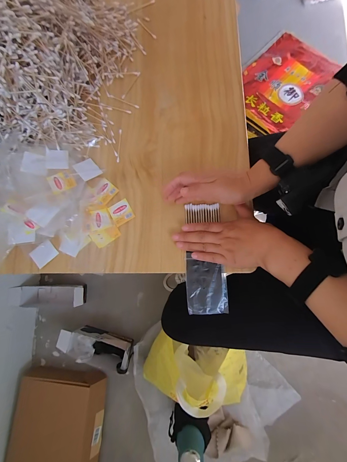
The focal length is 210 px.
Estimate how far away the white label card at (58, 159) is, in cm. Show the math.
Edge pixels: (45, 159), (68, 159)
Actual size ≈ 4.5 cm
Size in the image = 68 - 45 = 23 px
Distance = focal length × actual size / size in the image = 210 × 4.5 / 23 = 41.1 cm
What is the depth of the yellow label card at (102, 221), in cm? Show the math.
Edge pixels: (89, 224), (112, 220)
Actual size ≈ 4.4 cm
Size in the image = √((112 - 89)² + (224 - 220)²) = 23 px
Distance = focal length × actual size / size in the image = 210 × 4.4 / 23 = 40.2 cm
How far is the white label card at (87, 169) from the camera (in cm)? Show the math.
Edge pixels: (72, 166), (102, 172)
Actual size ≈ 6.0 cm
Size in the image = √((102 - 72)² + (172 - 166)²) = 31 px
Distance = focal length × actual size / size in the image = 210 × 6.0 / 31 = 40.6 cm
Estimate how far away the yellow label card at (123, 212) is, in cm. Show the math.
Edge pixels: (111, 218), (130, 207)
Actual size ≈ 4.2 cm
Size in the image = √((130 - 111)² + (218 - 207)²) = 22 px
Distance = focal length × actual size / size in the image = 210 × 4.2 / 22 = 40.1 cm
